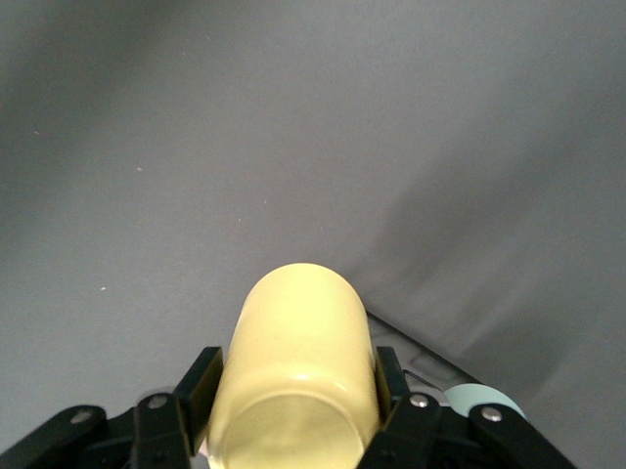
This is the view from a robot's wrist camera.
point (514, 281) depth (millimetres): 355
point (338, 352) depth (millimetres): 138
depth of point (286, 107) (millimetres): 352
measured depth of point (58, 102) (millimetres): 367
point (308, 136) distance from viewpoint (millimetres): 354
